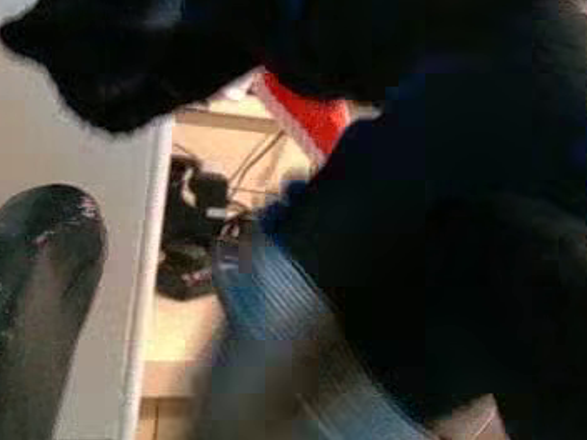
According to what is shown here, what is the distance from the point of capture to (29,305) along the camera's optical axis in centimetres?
6.8

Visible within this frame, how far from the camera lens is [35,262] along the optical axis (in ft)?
0.239

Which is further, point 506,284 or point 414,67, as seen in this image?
point 414,67

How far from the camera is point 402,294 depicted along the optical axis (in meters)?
0.101

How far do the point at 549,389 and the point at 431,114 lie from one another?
0.042 metres

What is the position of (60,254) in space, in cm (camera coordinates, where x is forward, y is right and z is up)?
(8.2, -2.8, -0.4)

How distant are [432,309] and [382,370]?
0.012m

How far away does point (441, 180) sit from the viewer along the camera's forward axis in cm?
10.2

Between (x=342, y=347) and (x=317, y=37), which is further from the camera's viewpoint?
(x=317, y=37)

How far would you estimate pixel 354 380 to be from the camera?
0.335ft

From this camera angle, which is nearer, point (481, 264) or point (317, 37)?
point (481, 264)

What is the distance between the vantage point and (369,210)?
102mm

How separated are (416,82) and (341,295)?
0.115 feet

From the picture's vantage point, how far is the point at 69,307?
0.086m

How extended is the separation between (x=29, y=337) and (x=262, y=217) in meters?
0.049

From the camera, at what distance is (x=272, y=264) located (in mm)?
102

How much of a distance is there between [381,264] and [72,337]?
4.4 cm

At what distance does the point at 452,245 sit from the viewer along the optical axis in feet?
0.319

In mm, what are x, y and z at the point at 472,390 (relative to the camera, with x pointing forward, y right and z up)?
(97, 24, -23)

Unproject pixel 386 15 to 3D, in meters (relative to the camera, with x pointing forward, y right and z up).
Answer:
(0.118, 0.016, 0.036)
